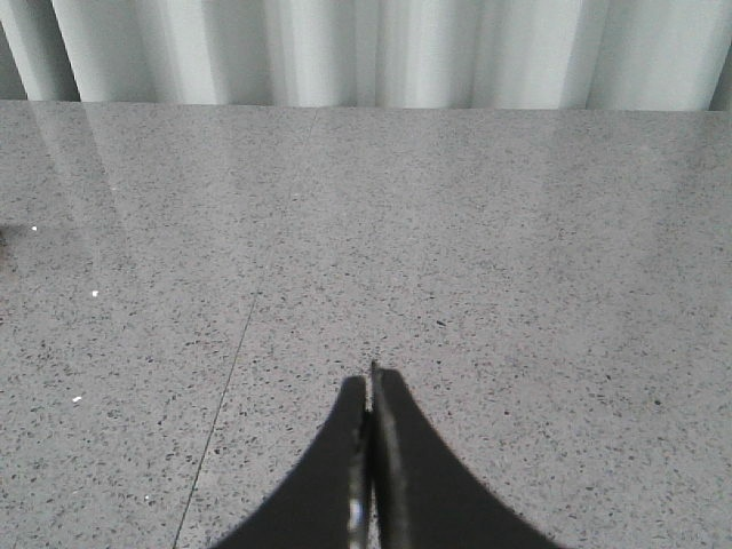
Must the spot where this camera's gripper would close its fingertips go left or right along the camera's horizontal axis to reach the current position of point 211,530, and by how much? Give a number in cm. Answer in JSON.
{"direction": "left", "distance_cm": 7.1}

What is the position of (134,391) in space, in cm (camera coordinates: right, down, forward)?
(-12.7, 7.3, 31.6)

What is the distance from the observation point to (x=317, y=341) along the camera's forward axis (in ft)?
1.135

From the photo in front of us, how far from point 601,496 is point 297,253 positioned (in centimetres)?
25.1

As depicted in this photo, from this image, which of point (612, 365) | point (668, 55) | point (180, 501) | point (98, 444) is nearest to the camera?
point (180, 501)

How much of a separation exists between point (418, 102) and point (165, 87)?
30.0cm

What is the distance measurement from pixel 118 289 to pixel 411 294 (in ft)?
0.655

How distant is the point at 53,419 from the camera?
30.2cm

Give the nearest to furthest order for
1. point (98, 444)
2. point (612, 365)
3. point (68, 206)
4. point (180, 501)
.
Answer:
point (180, 501)
point (98, 444)
point (612, 365)
point (68, 206)

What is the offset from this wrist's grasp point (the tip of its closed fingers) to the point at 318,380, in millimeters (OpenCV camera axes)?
(-28, 36, 205)

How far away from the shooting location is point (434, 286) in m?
0.388

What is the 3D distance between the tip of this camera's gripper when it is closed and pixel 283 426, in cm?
19.4

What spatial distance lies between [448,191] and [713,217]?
21.0 centimetres

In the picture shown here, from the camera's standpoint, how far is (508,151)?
553 mm

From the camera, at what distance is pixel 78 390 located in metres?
0.317

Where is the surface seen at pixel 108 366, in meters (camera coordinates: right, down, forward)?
(-0.149, 0.062, 0.332)

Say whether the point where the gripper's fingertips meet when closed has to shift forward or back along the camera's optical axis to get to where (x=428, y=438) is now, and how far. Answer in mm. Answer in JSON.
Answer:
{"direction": "back", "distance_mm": 31}

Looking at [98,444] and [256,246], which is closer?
[98,444]

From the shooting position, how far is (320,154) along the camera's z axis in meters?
0.550

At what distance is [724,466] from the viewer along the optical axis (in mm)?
278

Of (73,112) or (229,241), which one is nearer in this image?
(229,241)

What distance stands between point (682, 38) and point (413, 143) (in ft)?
0.996

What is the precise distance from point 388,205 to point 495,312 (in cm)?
14.9

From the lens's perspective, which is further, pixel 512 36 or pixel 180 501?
pixel 512 36

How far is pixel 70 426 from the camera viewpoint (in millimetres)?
299

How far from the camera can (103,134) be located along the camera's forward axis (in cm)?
58.7

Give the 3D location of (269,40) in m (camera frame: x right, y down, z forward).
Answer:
(-0.105, -0.249, 0.639)
